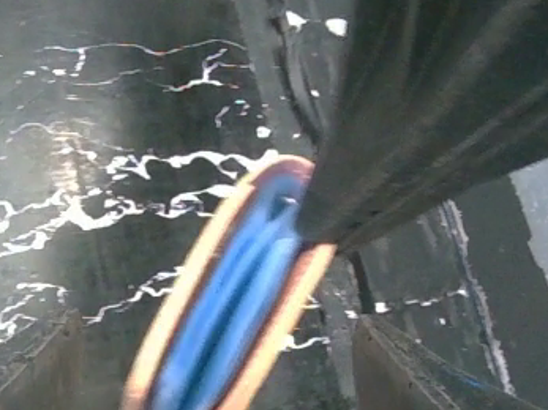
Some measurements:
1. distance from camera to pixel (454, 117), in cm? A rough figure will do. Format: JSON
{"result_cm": 12}
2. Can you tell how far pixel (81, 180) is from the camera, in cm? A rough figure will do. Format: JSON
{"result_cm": 31}
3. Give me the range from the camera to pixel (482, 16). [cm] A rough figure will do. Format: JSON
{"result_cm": 13}
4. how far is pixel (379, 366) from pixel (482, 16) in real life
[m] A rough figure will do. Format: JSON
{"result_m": 0.07}
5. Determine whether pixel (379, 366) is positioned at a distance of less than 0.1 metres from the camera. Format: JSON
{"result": false}
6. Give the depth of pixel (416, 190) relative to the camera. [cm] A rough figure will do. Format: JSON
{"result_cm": 14}
